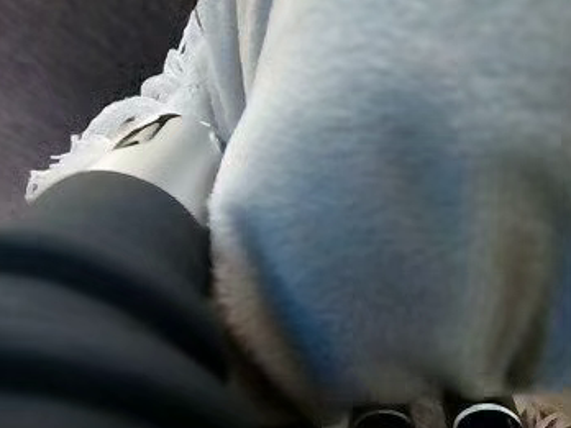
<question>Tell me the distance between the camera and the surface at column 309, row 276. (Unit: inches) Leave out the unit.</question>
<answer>3.0</answer>
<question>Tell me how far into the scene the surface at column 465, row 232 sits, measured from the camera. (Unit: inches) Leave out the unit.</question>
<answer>2.6</answer>
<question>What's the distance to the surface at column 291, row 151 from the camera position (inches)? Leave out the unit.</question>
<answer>2.8</answer>
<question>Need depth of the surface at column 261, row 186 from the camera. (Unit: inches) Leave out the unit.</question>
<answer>2.9</answer>
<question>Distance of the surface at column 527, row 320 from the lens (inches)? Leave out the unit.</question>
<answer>2.8</answer>
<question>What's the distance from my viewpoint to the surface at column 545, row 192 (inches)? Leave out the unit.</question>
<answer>2.4</answer>
